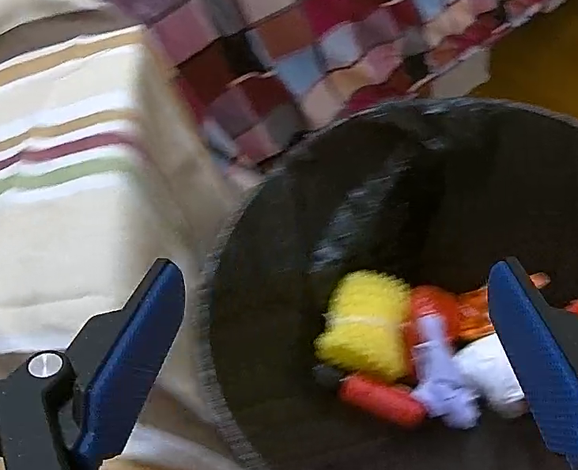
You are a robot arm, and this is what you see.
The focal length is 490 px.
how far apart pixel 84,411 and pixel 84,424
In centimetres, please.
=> 0.3 cm
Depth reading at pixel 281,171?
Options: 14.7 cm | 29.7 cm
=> 29.7 cm
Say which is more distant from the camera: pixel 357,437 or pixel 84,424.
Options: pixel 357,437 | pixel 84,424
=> pixel 357,437
